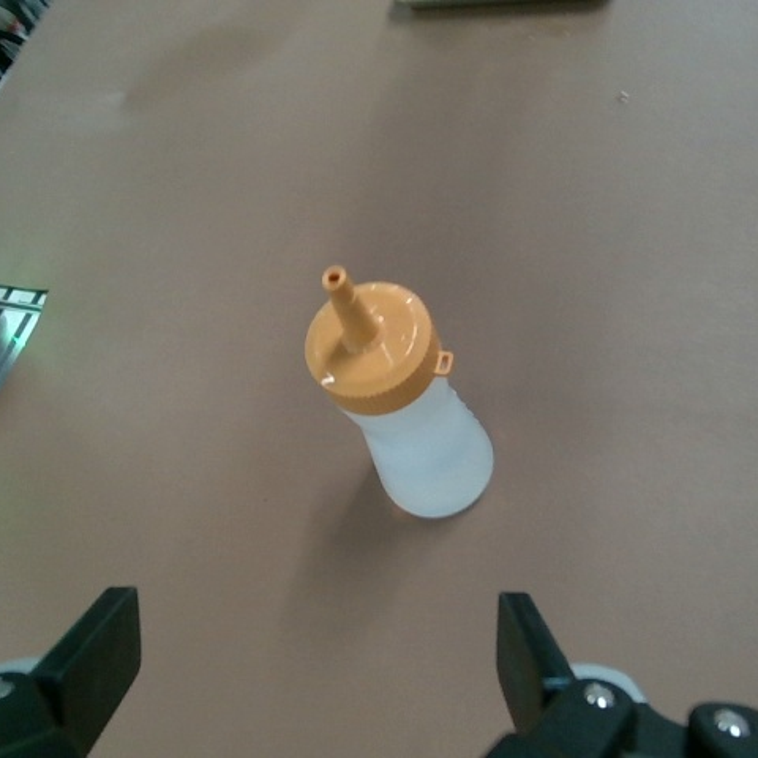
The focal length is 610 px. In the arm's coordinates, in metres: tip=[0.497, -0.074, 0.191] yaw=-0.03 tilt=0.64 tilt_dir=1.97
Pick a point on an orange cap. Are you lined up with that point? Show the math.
Orange cap: at (371, 348)
Going straight down, the gripper lands at: (450, 640)
Error right in the picture ≈ 0.002 m
Error up in the picture ≈ 0.103 m
Picture right, in the arm's axes = (cos(yaw), sin(yaw)) = (cos(-0.03), sin(-0.03)) = (1.000, -0.030)
Picture up, in the arm's axes = (-sin(yaw), cos(yaw)) = (0.030, 1.000)
Move = error right × picture right + error up × picture up = 0.002 × (1.000, -0.030) + 0.103 × (0.030, 1.000) = (0.005, 0.103) m
Target = tip + move = (0.497, -0.074) + (0.005, 0.103) = (0.502, 0.029) m
Length of the move = √(0.005² + 0.103²) = 0.103 m
Lined up (within 0.02 m)? 0.103 ≥ 0.02, so no
